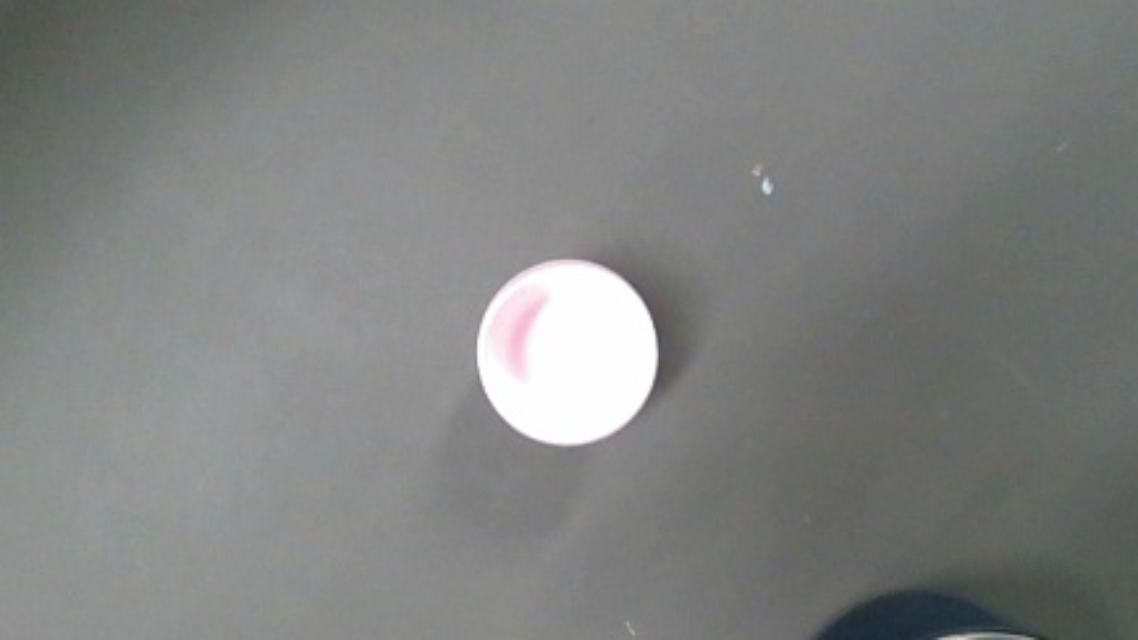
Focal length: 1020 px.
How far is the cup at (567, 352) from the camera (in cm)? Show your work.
Physical span ≈ 9.1 cm
Endpoints: (567, 260), (567, 447)
Span in pixels = 447 - 260 = 187 px
Distance from the camera = focal length * physical span / span in pixels = 1020 * 9.1 / 187 = 49.6 cm
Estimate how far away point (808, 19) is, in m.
0.512
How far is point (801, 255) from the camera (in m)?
0.525
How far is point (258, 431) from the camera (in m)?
0.497
